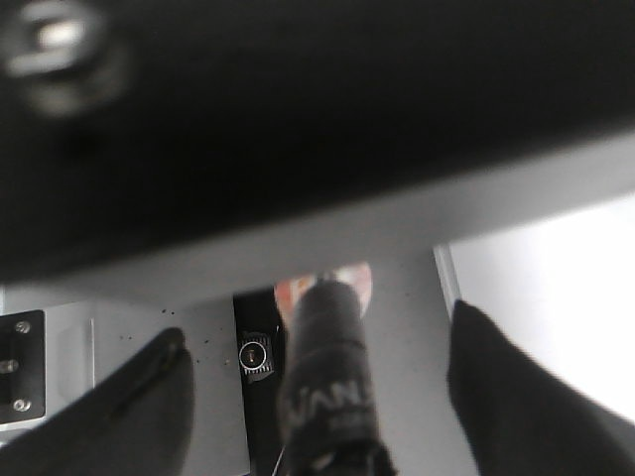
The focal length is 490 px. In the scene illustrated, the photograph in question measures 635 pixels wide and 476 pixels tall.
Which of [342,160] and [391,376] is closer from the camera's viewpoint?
[342,160]

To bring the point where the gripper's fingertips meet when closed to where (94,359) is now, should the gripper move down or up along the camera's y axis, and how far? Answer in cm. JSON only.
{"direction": "down", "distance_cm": 11.2}

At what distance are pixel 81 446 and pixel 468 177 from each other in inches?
3.37

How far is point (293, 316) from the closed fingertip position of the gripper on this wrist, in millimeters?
19

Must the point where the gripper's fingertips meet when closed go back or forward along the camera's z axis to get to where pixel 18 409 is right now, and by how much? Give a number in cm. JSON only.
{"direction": "forward", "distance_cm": 20.7}

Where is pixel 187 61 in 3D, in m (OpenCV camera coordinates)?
(-0.027, -0.035, 0.105)

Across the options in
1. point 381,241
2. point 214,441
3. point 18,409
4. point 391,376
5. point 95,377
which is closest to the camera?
point 381,241

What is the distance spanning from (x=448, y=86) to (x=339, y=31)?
0.026 meters

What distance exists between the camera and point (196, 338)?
29.88 inches

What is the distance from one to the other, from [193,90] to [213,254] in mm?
36

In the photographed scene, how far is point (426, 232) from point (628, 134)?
49 mm

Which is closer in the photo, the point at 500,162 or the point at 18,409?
the point at 500,162

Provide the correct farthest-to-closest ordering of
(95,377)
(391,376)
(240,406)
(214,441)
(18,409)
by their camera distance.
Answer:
(391,376), (240,406), (214,441), (95,377), (18,409)

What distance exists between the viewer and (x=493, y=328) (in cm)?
10.9

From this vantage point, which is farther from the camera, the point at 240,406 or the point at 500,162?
the point at 240,406

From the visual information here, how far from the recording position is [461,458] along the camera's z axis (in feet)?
3.294

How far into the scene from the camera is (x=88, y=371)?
52.4cm

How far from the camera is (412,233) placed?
0.415 ft

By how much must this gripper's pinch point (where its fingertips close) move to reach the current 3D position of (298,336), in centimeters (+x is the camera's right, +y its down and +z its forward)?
(-0.7, -0.5, 0.3)

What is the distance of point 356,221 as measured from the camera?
11.3 cm

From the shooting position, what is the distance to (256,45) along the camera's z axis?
4.12 inches

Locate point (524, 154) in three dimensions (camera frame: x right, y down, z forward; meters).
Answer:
(0.044, -0.015, 0.104)

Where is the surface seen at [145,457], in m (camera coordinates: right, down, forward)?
(-0.030, 0.041, 0.087)

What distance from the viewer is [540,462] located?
7.5 cm

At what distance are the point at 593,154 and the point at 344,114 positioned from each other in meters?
0.055

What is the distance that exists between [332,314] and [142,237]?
50 mm

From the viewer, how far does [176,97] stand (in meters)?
0.105
